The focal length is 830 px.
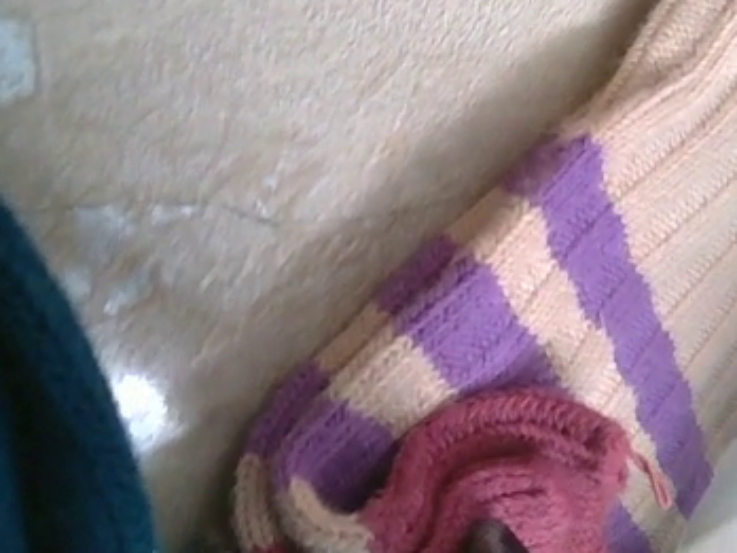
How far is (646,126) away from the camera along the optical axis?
0.105m

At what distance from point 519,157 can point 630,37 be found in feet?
0.083

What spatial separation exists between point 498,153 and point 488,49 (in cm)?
1.3

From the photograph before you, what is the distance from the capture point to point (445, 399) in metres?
0.094

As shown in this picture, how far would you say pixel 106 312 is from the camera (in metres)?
0.076

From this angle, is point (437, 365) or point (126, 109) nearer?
point (126, 109)

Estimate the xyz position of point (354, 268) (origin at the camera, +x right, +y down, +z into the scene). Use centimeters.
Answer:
(-0.2, -0.1, 9.4)

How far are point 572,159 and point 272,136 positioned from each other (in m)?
0.037

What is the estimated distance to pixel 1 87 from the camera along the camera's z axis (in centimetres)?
6.5

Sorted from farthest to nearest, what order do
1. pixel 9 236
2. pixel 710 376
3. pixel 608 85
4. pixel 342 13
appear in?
pixel 710 376 > pixel 608 85 > pixel 342 13 > pixel 9 236

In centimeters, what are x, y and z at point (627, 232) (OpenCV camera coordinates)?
(3.4, -0.6, 10.9)

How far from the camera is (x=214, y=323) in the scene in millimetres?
84

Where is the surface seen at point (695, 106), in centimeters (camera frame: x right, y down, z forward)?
(4.4, -2.3, 11.2)

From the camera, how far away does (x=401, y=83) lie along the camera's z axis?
90 mm

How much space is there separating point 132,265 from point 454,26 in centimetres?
4.4

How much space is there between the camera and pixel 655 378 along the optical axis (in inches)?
4.99

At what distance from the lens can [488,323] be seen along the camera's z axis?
9.5 cm

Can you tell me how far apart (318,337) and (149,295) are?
0.022 meters

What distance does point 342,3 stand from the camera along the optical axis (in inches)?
3.24

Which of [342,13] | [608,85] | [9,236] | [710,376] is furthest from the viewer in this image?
[710,376]

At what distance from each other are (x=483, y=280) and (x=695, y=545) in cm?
11.7

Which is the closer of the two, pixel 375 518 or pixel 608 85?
pixel 375 518

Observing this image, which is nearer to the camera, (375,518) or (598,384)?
(375,518)
